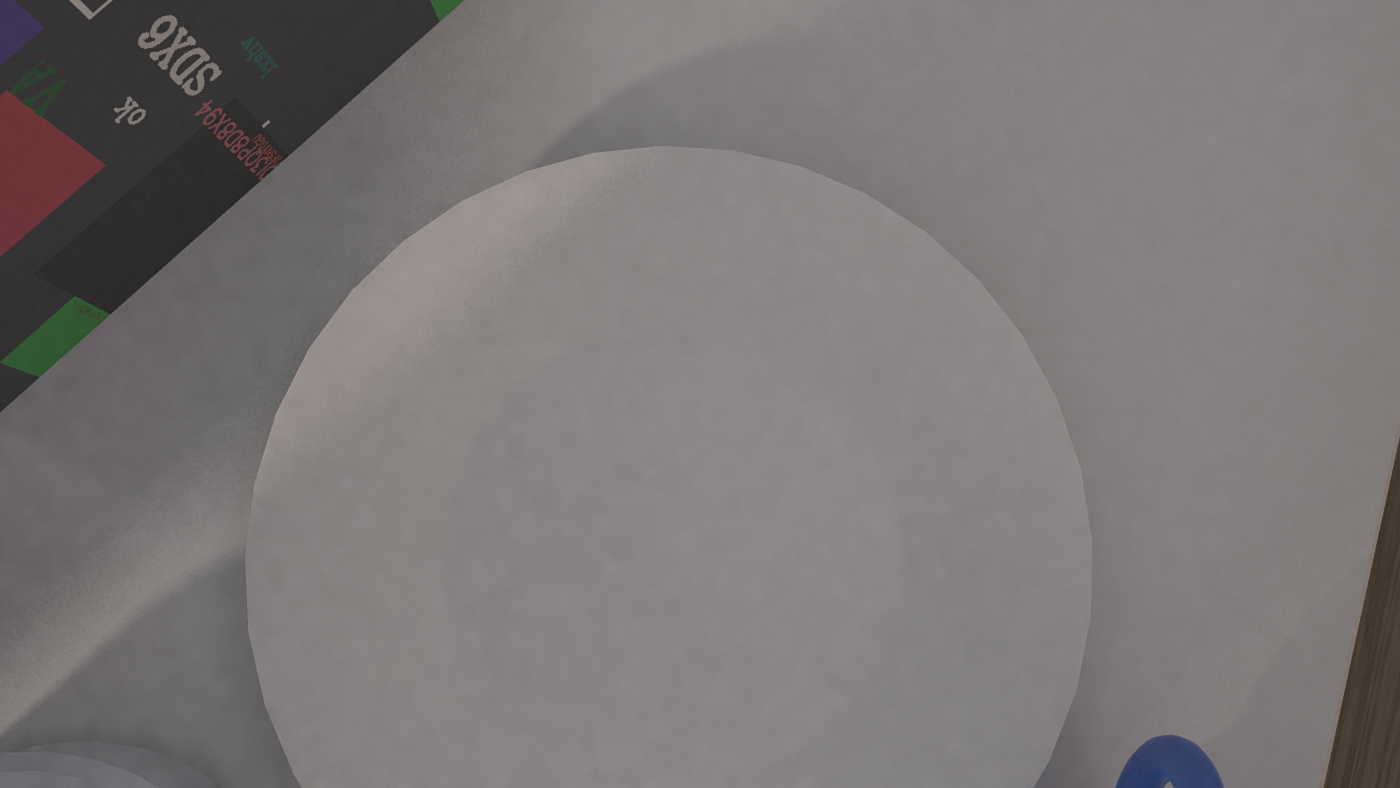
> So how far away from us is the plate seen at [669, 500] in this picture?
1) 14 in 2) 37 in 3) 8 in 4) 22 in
1
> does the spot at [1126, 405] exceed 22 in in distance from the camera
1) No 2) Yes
1
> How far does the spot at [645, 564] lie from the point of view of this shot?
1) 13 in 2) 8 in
1
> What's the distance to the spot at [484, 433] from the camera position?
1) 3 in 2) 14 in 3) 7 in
2
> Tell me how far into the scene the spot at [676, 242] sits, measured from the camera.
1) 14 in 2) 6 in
1
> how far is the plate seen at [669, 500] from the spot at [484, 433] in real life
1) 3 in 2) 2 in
2
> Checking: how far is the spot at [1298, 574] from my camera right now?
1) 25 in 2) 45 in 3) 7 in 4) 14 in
4
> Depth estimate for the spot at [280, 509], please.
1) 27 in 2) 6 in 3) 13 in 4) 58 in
3
